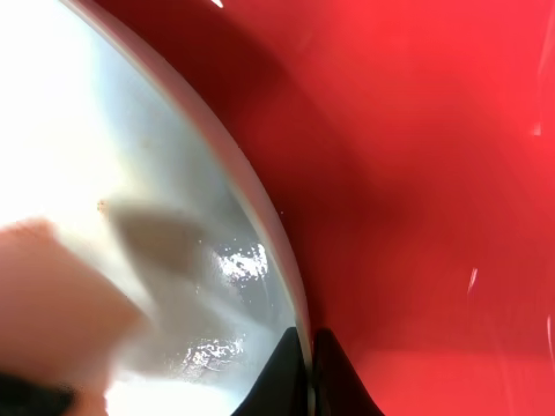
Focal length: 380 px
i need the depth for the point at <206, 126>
9.5 centimetres
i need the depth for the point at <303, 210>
8.9 centimetres
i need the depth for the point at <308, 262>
9.8 centimetres
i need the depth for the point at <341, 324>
9.8 centimetres
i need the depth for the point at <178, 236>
11.3 centimetres
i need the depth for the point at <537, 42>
5.8 centimetres
